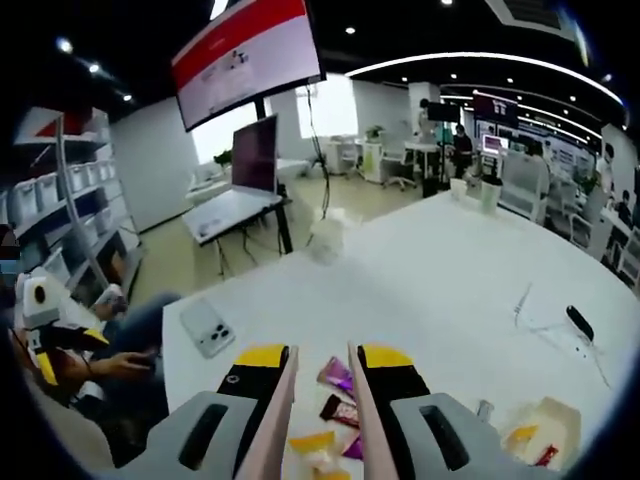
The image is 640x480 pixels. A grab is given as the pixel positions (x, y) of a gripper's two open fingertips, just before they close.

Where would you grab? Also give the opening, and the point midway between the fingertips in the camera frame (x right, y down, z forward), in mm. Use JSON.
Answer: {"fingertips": [[186, 337], [221, 311]], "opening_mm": 90, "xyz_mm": [-229, 148, 341]}

